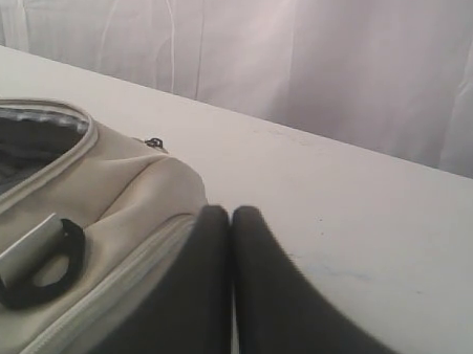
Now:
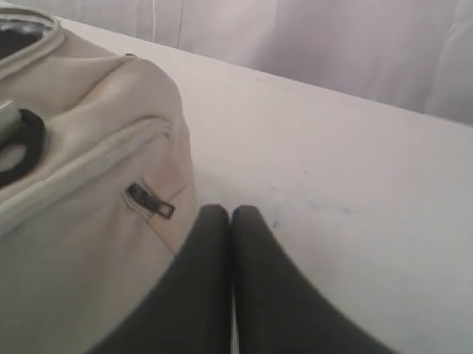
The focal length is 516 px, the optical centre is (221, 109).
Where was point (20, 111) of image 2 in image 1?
[62, 221]
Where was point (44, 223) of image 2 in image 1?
[88, 339]
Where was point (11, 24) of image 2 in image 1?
[48, 116]
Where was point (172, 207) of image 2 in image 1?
hidden
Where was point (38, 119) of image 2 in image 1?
[78, 229]
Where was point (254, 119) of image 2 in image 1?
[270, 176]
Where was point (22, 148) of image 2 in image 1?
[66, 258]
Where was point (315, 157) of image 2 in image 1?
[330, 216]
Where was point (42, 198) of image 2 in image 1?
[86, 316]
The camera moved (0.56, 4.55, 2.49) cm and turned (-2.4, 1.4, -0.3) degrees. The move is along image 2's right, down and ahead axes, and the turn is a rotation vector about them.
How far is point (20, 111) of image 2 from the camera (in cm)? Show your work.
Match in image 1: (62, 221)
Lens distortion: small
Corrected for the turn = (62, 221) rotated by (2.4, -1.4, 0.3) degrees = (49, 198)
Parallax in y = 198 - 111 = 87 px
Pixels from centre = 198 - 109 = 89 px
Depth = (focal length * move down - pixels from centre * move ahead) / parallax = (516 * 4.55 - 89 * 2.49) / 87 = (2347.8 - 221.61) / 87 = 2126.19 / 87 = 24.4 cm
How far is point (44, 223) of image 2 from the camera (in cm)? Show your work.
Match in image 1: (88, 339)
Lens distortion: small
Corrected for the turn = (88, 339) rotated by (2.4, -1.4, 0.3) degrees = (76, 314)
Parallax in y = 314 - 223 = 91 px
Pixels from centre = 314 - 109 = 205 px
Depth = (focal length * move down - pixels from centre * move ahead) / parallax = (516 * 4.55 - 205 * 2.49) / 91 = (2347.8 - 510.45) / 91 = 1837.35 / 91 = 20.2 cm
